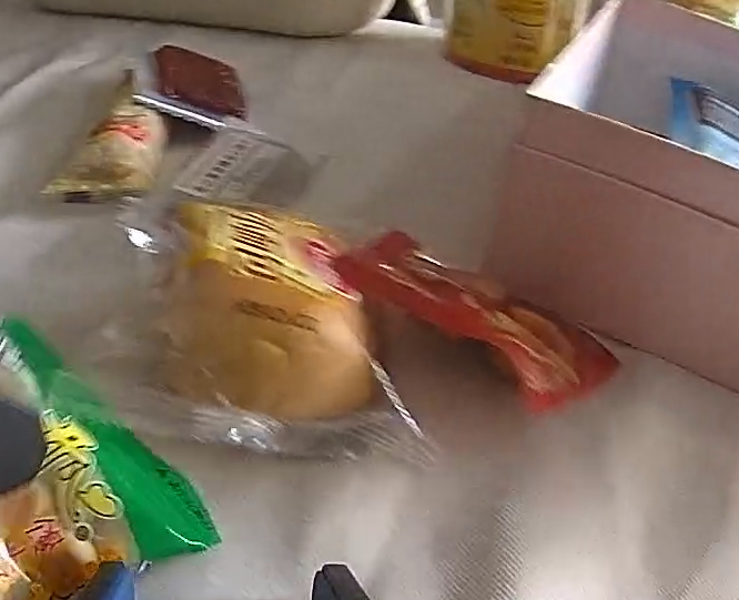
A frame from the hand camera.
1. Judge whether the spot at (249, 113) lies more than 50 centimeters away from the camera.
Nope.
2. what is distance of the red packet at (484, 326) to the camera
Estimated at 21.8 centimeters.
3. Estimate depth: the wrapped bun at (262, 326).
That's 19.1 centimeters.
4. Locate the dark bar and estimate the distance from the camera (centimeters).
(201, 82), 35.7 centimeters
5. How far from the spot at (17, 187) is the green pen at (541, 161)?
This image doesn't seem to have a green pen in it.
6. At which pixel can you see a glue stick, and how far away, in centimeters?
I'd need a view that shows the glue stick, and this one doesn't.
